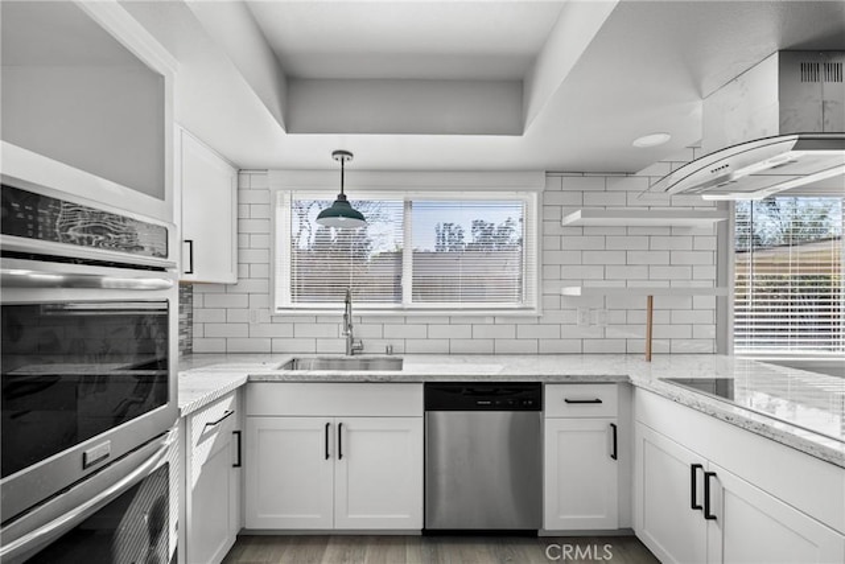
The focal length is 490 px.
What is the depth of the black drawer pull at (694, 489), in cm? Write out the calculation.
Opposite edges: (696, 463), (695, 510)
Actual span ≈ 17.4 cm
Apparent span = sqrt((696 - 695)^2 + (510 - 463)^2) = 47 px
Depth = focal length * actual span / apparent span = 490 * 17.4 / 47 = 181.4 cm
